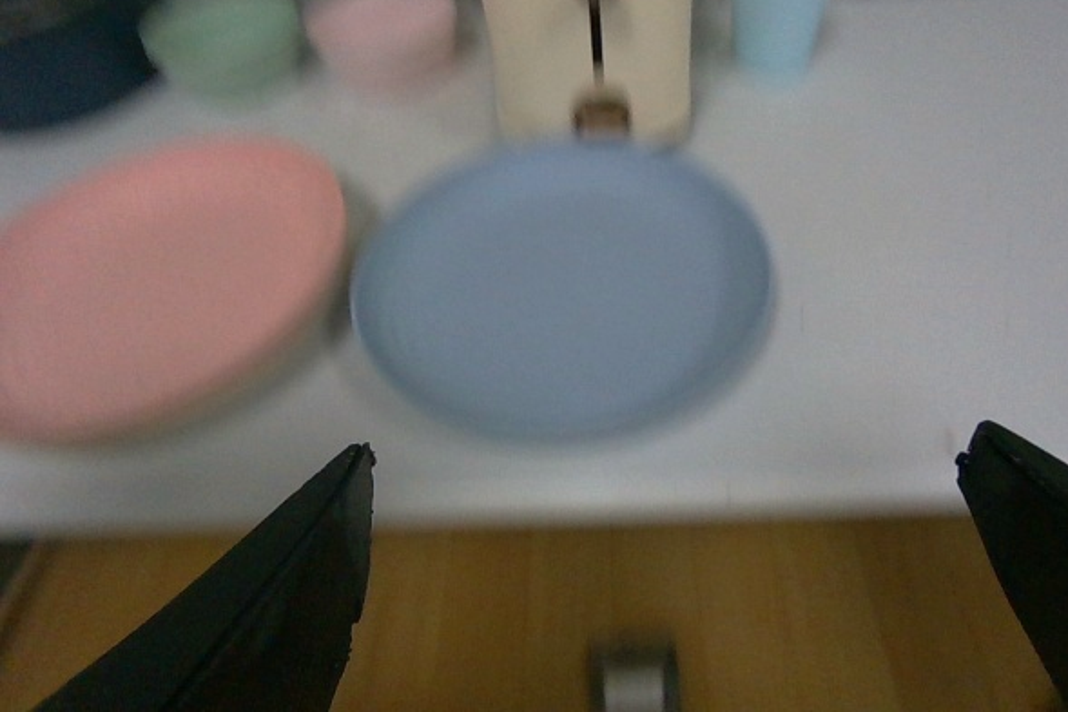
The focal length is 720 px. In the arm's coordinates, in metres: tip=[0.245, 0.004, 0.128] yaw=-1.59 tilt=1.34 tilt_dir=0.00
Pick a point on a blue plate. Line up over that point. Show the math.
Blue plate: at (561, 287)
Going straight down, the gripper lands: below the picture
Gap right in the picture: about -0.035 m
Gap up in the picture: about 0.266 m
Picture right, in the arm's axes = (cos(yaw), sin(yaw)) = (cos(-1.59), sin(-1.59)) = (-0.019, -1.000)
Picture up, in the arm's axes = (-sin(yaw), cos(yaw)) = (1.000, -0.019)
Move = gap right * picture right + gap up * picture up = -0.035 * (-0.019, -1.000) + 0.266 * (1.000, -0.019) = (0.267, 0.030) m
Goal = tip + move = (0.245, 0.004) + (0.267, 0.030) = (0.512, 0.034) m
Distance to move = sqrt(0.267^2 + 0.030^2) = 0.269 m
Already lined up (within 0.02 m)? 0.269 >= 0.02, so no
